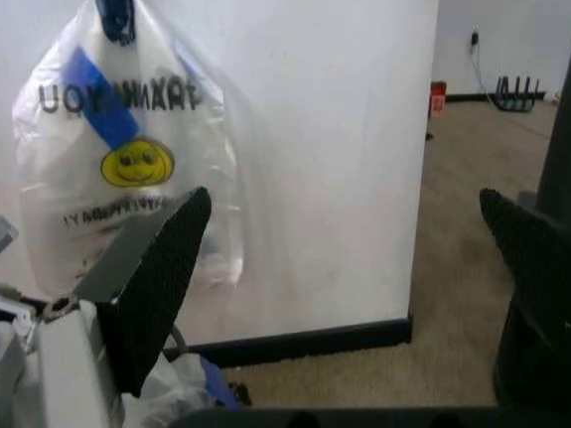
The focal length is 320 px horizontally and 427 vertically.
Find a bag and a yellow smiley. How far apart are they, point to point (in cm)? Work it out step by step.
Bag: pixel (121, 125), depth ~ 50.3 cm
Yellow smiley: pixel (144, 162), depth ~ 52.5 cm
Gap in the image plane ~ 4.8 cm
Depth gap = 52.5 - 50.3 = 2.2 cm
Distance = sqrt(gap in the image plane**2 + depth gap**2) = sqrt(4.8**2 + 2.2**2) = 5.3 cm
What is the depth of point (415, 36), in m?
0.55
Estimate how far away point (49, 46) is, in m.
0.48
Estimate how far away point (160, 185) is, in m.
0.53
